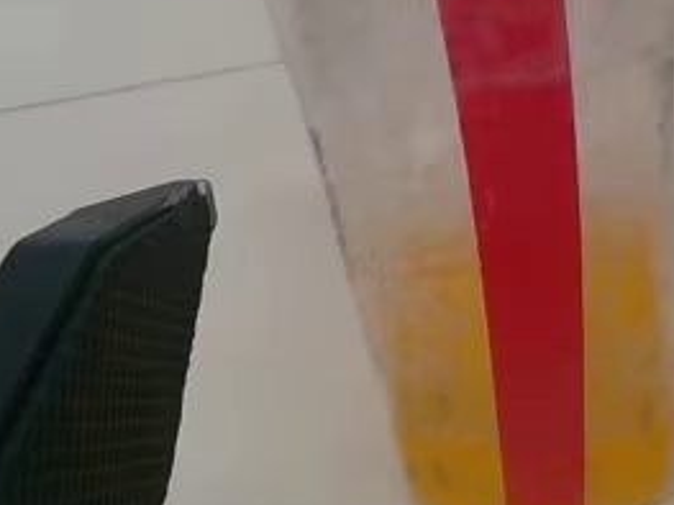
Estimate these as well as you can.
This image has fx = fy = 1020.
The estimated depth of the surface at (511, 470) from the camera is 15.0 cm.
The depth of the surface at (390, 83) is 11.5 cm.
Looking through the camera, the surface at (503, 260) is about 12.8 cm away.
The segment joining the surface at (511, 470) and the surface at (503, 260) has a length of 3.8 cm.
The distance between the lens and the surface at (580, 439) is 14.6 cm.
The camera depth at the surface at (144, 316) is 8.5 cm.
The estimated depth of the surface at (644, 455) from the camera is 14.9 cm.
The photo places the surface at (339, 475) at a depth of 15.5 cm.
